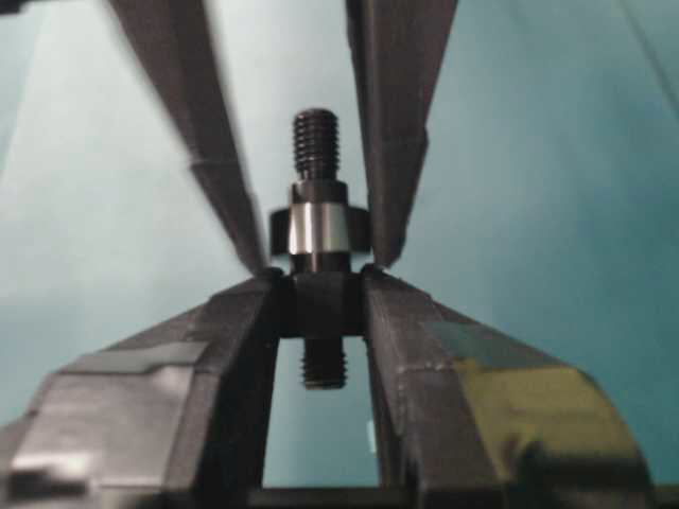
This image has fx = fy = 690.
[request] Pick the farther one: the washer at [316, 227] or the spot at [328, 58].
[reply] the spot at [328, 58]
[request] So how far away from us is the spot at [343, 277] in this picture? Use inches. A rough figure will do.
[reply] 6 in
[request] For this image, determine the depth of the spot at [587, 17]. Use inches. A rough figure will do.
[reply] 14 in
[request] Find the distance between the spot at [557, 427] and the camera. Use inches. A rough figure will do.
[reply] 3 in
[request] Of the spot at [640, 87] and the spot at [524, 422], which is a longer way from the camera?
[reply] the spot at [640, 87]
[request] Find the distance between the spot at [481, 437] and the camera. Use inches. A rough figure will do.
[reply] 3 in
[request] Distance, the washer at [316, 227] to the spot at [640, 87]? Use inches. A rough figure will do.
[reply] 9 in
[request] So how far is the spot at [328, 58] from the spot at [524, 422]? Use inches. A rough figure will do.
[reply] 12 in
